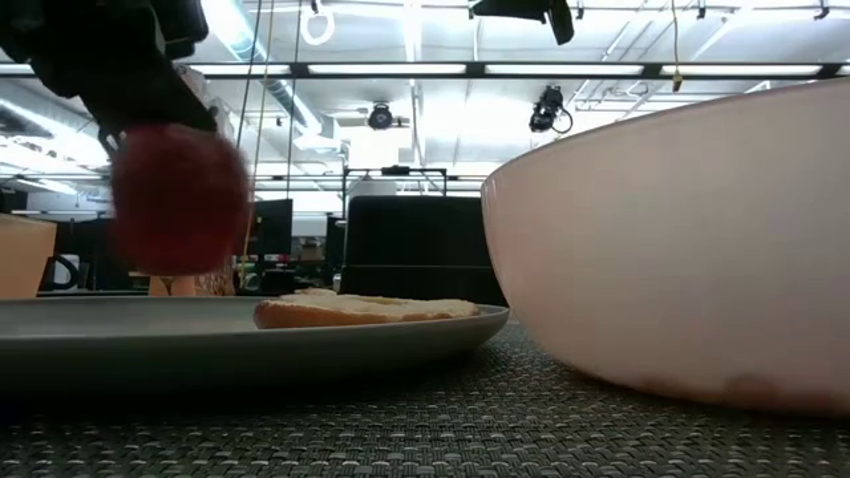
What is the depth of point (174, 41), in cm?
31.3
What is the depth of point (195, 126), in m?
0.252
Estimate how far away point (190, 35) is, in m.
0.318
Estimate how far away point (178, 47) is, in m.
0.326
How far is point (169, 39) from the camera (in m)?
0.311
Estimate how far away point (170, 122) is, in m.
0.255
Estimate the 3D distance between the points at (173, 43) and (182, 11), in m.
0.025
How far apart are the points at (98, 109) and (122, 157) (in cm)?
5.7
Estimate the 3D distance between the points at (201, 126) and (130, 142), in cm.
12.1
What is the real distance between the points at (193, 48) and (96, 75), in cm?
11.8
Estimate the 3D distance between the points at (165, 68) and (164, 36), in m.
0.078
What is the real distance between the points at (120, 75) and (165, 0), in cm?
8.4
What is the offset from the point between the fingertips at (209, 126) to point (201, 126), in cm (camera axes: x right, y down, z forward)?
-0.2, 0.2, -0.6
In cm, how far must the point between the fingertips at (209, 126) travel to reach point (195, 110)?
1.1
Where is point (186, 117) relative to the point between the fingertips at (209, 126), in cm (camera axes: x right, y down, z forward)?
-0.9, -0.3, -0.8
